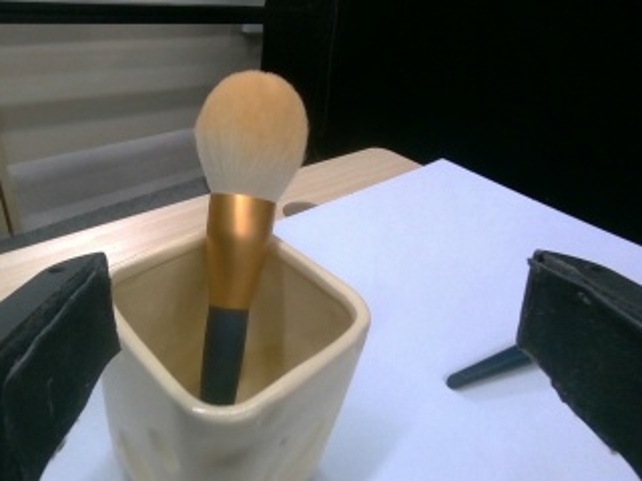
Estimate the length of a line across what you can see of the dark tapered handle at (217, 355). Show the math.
True size ≈ 1.6 cm
Edges: (203, 354), (241, 358)
Size in pixels = sqrt((241 - 203)^2 + (358 - 354)^2) = 38 px
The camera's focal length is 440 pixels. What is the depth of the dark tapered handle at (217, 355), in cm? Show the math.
Distance = focal length * true size / size in pixels = 440 * 1.6 / 38 = 18.5 cm
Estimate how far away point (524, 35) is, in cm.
84.9
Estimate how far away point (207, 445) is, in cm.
12.6
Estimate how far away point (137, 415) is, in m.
0.152
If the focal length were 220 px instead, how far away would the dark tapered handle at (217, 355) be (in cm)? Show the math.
Distance = focal length * true size / size in pixels = 220 * 1.6 / 38 = 9.3 cm
